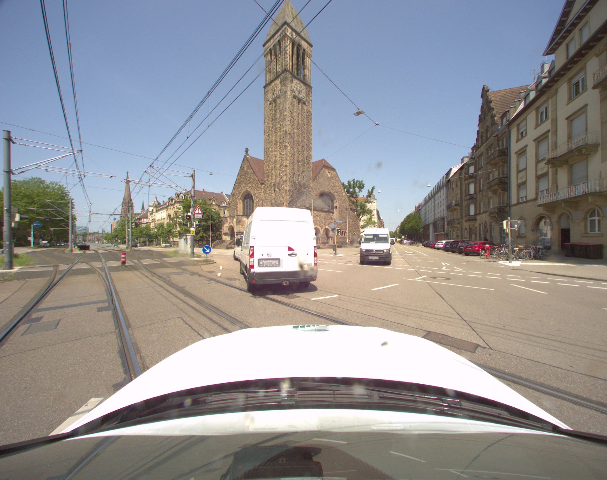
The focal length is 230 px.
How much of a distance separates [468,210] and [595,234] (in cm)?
2461

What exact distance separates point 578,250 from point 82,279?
30801mm

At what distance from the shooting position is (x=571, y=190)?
735 inches

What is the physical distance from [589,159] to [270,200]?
39.5 metres

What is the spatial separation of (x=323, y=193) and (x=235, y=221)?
2055cm

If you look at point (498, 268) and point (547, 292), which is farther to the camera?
point (498, 268)

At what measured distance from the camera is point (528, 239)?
2435 cm

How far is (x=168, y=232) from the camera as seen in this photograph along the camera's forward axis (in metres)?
56.8

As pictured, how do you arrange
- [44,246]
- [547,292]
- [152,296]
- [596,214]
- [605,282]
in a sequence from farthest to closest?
[44,246] → [596,214] → [605,282] → [547,292] → [152,296]

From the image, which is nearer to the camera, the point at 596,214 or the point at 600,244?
the point at 600,244

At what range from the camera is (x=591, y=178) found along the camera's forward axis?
1552 centimetres

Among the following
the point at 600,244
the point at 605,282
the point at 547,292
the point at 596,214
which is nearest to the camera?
the point at 547,292

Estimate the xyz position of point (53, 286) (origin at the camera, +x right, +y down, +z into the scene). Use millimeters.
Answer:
(-9161, 1712, 8177)

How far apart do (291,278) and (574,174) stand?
85.2 feet

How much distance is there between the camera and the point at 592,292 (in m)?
6.80

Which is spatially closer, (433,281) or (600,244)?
(433,281)

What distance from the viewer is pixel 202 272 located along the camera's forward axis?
1126cm

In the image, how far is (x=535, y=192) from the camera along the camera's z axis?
908 inches

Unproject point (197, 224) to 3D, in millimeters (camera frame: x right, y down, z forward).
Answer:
(-26320, -3358, 53992)

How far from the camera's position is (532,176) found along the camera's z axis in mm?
23614

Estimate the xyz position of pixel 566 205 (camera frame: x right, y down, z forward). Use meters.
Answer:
(20.65, -2.62, 18.13)

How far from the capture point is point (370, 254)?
15107 mm

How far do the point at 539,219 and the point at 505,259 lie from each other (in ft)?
31.6
